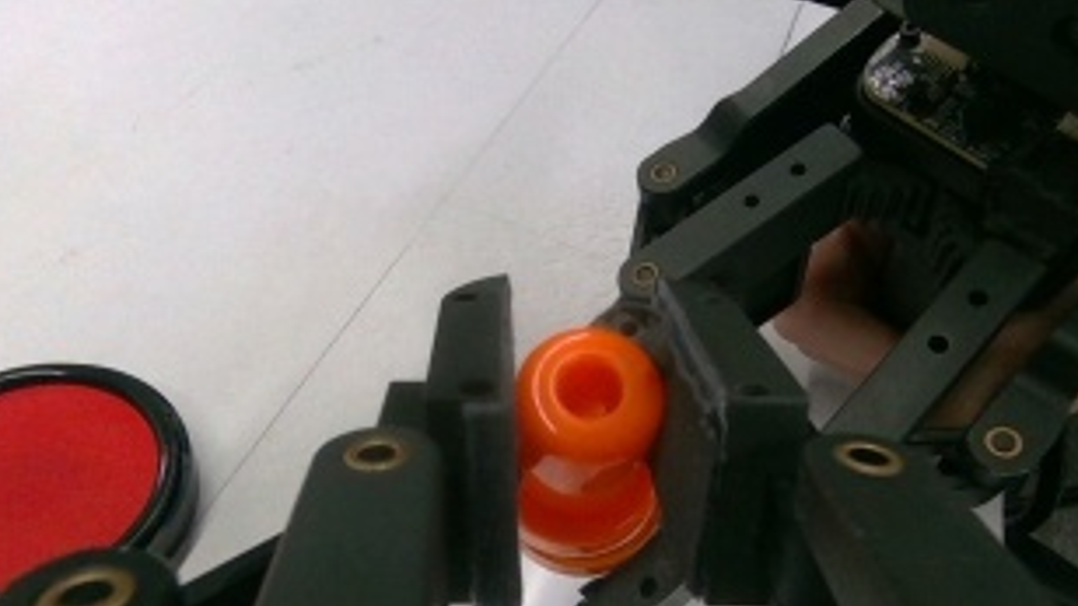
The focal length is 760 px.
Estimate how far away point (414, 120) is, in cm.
29.3
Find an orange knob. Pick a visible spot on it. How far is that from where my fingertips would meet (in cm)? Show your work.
Where the fingertips would meet: at (562, 384), depth ≈ 10.8 cm
Orange knob: at (586, 376), depth ≈ 10.4 cm
Ahead = object depth − fingertip depth = 10.4 − 10.8 = -0.4 cm
Right of the fingertips ≈ 0.3 cm
Down from the fingertips ≈ -0.1 cm
Distance = √(ahead² + right² + down²) = √((-0.4)² + 0.3² + (-0.1)²) = 0.5 cm
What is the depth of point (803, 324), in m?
0.18
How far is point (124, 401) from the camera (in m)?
0.19
